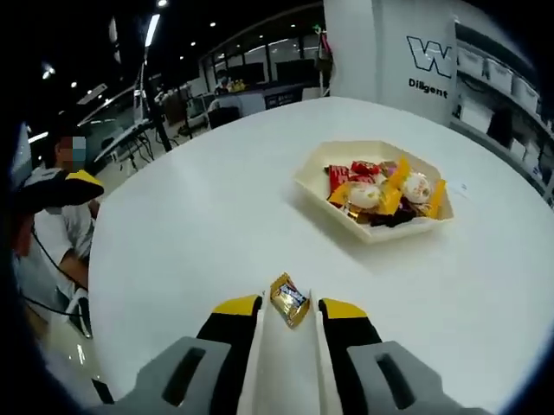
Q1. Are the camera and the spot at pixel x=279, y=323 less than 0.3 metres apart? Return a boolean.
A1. True

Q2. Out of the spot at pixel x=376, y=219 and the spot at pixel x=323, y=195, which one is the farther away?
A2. The spot at pixel x=323, y=195.

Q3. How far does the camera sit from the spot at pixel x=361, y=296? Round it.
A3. About 0.14 metres.

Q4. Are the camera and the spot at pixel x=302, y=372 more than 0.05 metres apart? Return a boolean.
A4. True

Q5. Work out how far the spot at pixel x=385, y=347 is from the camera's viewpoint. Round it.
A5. About 0.05 metres.

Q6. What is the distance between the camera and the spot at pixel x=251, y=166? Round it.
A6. About 0.31 metres.

